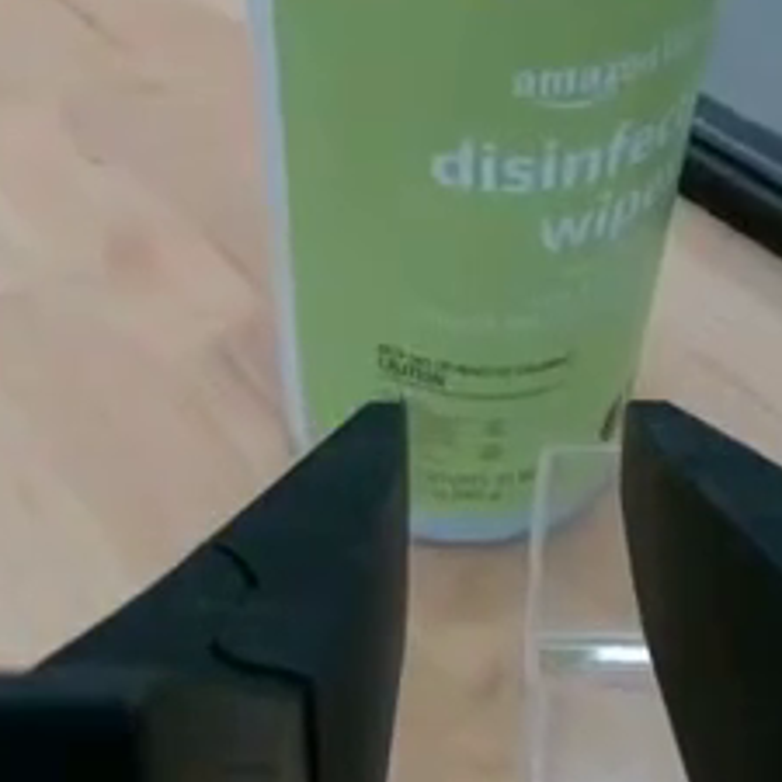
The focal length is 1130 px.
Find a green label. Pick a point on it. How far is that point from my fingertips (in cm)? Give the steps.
Where the fingertips would meet: at (514, 442), depth ≈ 10.9 cm
Green label: at (488, 88), depth ≈ 21.7 cm
Ahead = object depth − fingertip depth = 21.7 − 10.9 = 10.8 cm
Right of the fingertips ≈ 0.5 cm
Down from the fingertips ≈ -5.0 cm
Straight-line distance = √(ahead² + right² + down²) = √(10.8² + 0.5² + (-5.0)²) = 11.9 cm
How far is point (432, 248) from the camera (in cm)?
24.7
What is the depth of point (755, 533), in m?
0.076
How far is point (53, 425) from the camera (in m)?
0.357
